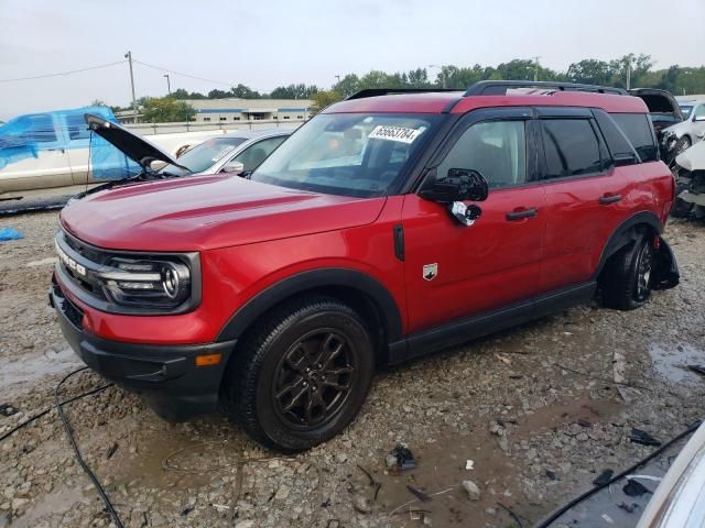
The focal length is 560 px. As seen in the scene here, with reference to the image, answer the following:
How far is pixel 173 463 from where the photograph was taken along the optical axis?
295 centimetres

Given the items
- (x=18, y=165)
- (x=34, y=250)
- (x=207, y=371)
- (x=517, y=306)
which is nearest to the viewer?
(x=207, y=371)

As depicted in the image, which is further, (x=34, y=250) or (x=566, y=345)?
(x=34, y=250)

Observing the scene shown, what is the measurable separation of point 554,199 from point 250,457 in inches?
102

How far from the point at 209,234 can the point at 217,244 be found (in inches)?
2.7

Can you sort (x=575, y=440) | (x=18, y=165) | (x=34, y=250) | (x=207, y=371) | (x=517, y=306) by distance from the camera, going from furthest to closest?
(x=18, y=165), (x=34, y=250), (x=517, y=306), (x=575, y=440), (x=207, y=371)

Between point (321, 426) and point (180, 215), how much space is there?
135 centimetres

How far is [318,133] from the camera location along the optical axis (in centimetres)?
405

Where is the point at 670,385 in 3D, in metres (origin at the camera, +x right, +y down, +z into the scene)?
(2.13, 0.82, 3.78)

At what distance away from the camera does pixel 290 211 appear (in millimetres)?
2848

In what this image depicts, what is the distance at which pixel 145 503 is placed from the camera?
2660mm

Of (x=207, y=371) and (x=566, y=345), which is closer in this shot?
(x=207, y=371)

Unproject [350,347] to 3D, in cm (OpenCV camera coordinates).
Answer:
(-1, 45, 306)

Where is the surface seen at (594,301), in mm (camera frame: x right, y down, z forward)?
(2278, 358, 5309)

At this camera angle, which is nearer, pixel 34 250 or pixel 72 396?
pixel 72 396

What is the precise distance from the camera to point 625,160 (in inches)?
180

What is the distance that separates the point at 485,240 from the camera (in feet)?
11.5

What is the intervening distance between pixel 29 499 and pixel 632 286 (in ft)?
15.3

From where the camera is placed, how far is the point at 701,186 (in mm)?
8555

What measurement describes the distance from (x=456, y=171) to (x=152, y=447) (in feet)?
7.43

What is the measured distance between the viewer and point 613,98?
4.68m

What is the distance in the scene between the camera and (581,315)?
5.02 metres

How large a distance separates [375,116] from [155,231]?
1793 mm
